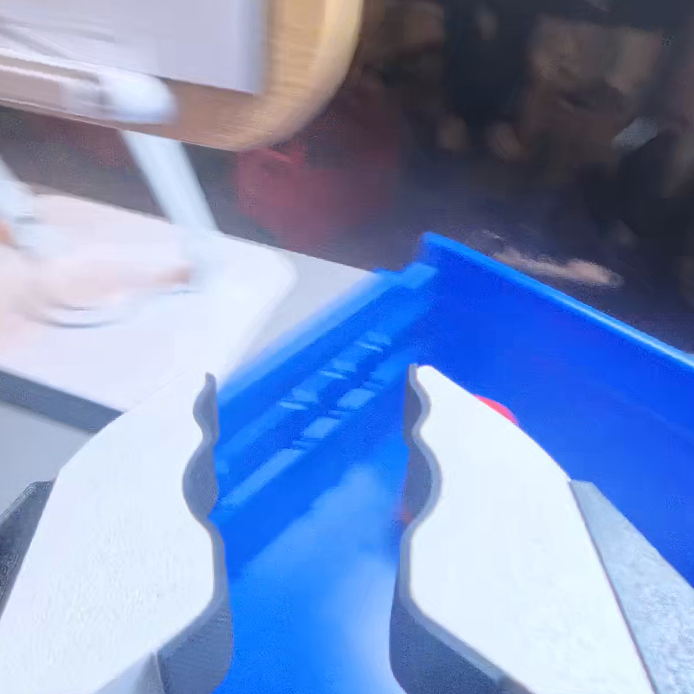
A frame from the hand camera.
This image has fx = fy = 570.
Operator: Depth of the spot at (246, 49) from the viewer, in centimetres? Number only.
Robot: 20.2
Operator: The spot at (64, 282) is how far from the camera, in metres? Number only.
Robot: 0.360
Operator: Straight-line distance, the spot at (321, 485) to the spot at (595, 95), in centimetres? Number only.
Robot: 268.6
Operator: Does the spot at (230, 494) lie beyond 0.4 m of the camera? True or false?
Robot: False
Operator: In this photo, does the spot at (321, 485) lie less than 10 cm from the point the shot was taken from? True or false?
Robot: False
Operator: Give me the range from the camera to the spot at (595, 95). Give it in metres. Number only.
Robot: 2.522
